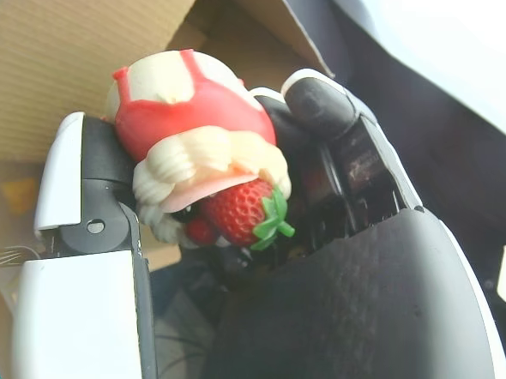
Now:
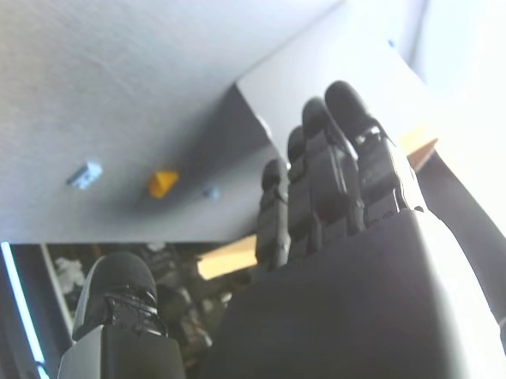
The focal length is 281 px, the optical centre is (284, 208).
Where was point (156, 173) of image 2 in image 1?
[0, 184]
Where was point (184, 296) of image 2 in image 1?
[222, 293]
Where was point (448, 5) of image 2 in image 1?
out of view
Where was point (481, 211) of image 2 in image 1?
[471, 111]
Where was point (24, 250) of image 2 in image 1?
out of view
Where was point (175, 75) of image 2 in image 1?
out of view
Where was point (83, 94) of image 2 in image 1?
out of view
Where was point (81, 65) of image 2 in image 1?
out of view
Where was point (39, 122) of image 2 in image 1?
out of view
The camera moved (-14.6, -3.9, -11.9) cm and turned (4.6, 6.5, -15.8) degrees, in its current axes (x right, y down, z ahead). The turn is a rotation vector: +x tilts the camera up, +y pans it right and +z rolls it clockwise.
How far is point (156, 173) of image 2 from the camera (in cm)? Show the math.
Same point in image 1: (0, 184)
Lens distortion: too large to triangulate
Estimated depth ≈ 37.8 cm
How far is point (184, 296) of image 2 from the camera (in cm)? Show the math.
Same point in image 1: (222, 293)
Lens distortion: small
With the camera's turn undone = (222, 293) rotated by (-4.6, -6.5, 15.8) degrees = (160, 296)
Parallax in x = 160 - 184 = -24 px
Pixels from centre = 160 - 284 = -124 px
Depth = (focal length · move right - pixels from centre · move ahead) / parallax = (281 · (-14.6) - (-124) · (-11.9)) / (-24) = (-4102.6 - 1475.6) / (-24) = -5578.2 / (-24) = 232.4 cm
